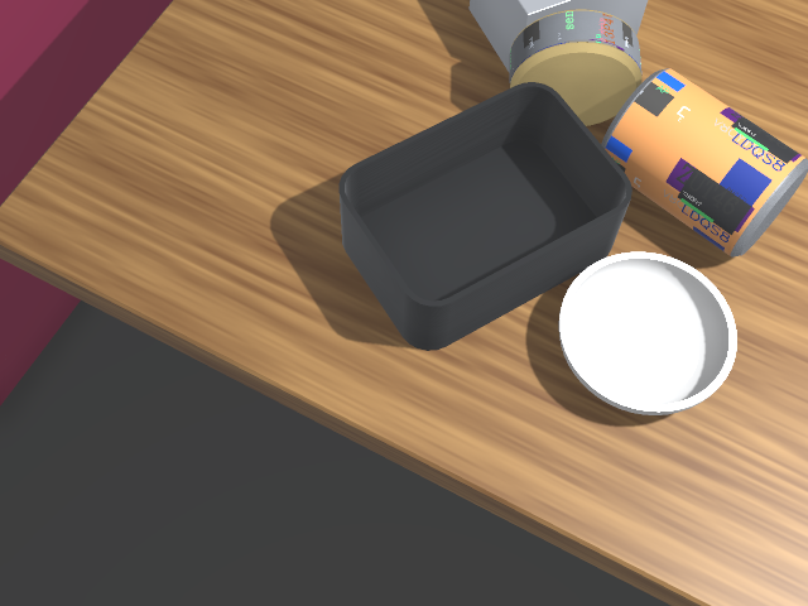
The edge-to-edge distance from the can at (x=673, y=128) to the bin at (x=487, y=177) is 0.4 inches.
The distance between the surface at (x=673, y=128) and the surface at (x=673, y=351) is 5.3 inches.
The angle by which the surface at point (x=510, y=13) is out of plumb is 0 degrees.
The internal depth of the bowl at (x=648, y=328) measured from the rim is 0.8 inches.
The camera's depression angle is 63 degrees.
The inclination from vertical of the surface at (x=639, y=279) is 46 degrees.
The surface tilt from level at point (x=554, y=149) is 90 degrees.
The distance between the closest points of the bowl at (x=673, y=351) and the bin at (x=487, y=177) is 0.3 inches.
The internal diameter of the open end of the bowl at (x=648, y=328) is 3.8 inches.
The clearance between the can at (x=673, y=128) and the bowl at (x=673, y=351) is 0.9 inches.
